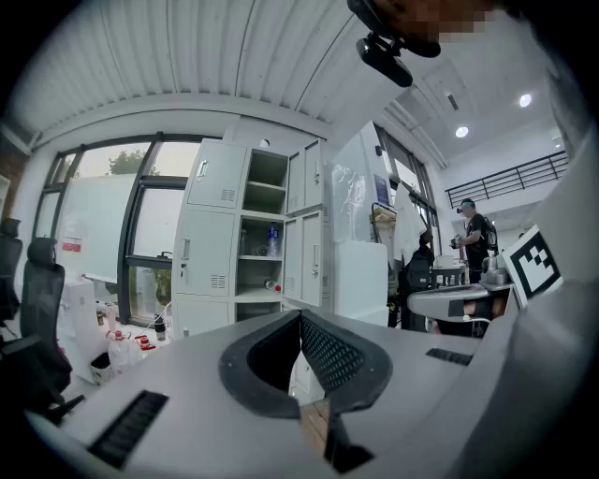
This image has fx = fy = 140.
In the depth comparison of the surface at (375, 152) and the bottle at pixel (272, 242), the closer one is the bottle at pixel (272, 242).
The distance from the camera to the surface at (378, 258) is 98 cm.
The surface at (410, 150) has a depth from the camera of 365 cm.
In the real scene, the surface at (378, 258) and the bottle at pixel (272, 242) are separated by 78 cm, point to point.
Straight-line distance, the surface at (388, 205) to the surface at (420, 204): 242 cm.
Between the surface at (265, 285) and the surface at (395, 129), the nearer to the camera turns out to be the surface at (265, 285).
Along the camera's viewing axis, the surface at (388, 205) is 189 cm out.
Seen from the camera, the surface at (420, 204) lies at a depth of 315 cm.
